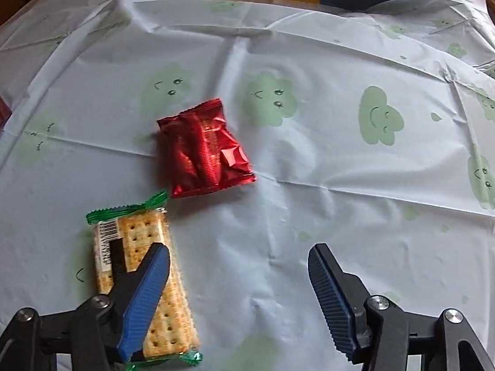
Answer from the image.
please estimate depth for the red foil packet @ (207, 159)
In camera coordinates, the red foil packet @ (207, 159) has a depth of 0.175 metres.
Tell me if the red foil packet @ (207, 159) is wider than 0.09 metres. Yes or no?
no
